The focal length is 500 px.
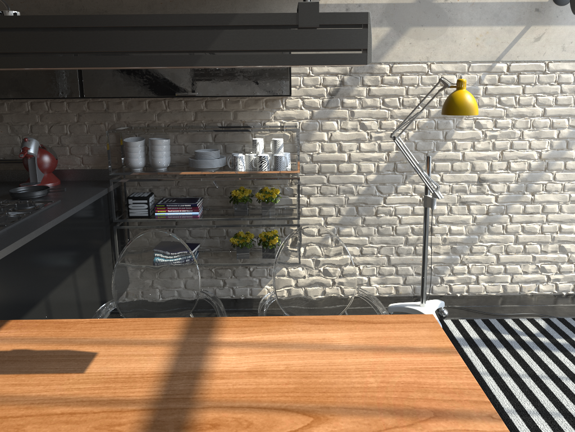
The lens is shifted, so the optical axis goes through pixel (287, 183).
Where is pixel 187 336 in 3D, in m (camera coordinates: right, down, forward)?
(-0.34, 0.53, 1.72)

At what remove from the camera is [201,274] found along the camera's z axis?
3714mm

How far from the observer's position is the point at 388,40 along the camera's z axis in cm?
340

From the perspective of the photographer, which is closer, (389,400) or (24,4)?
(389,400)

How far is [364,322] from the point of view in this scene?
5.91ft

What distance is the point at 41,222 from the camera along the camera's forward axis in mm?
2462

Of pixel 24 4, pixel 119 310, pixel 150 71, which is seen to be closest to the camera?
pixel 119 310

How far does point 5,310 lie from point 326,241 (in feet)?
4.58

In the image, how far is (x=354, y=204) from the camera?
3626 millimetres

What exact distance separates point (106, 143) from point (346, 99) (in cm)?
164

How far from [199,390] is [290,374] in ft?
0.88

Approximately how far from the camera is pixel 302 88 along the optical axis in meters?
3.46

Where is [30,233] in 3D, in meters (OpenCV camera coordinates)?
(-1.18, 0.23, 2.28)

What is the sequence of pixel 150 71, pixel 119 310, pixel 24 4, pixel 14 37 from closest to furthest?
1. pixel 14 37
2. pixel 119 310
3. pixel 150 71
4. pixel 24 4

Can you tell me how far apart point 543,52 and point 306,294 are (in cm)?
250

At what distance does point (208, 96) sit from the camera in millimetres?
3093

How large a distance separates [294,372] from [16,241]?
1414 millimetres

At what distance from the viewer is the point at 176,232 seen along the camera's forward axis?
11.9 ft

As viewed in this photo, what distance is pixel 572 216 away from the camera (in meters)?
3.65

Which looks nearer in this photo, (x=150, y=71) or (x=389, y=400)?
(x=389, y=400)

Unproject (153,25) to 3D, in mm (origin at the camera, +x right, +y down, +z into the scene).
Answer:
(-308, -365, 1144)

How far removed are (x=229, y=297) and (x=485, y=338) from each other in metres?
1.81

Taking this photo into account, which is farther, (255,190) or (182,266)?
(255,190)
